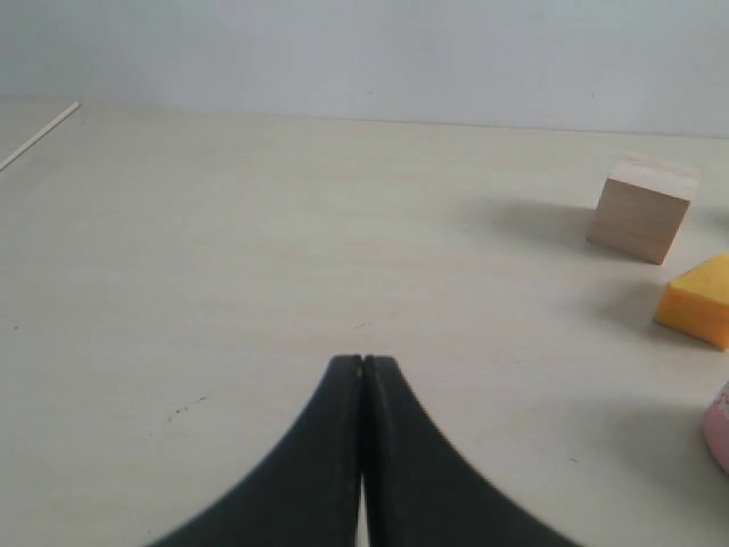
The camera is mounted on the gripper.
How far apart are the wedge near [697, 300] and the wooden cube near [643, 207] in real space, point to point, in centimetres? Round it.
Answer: Around 9cm.
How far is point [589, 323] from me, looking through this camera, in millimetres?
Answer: Around 390mm.
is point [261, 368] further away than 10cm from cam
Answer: Yep.
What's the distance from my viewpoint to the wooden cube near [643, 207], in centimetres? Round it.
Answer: Around 43cm.
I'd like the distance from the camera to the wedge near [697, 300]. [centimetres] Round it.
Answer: Around 37cm.
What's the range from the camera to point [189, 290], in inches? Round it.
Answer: Around 16in.
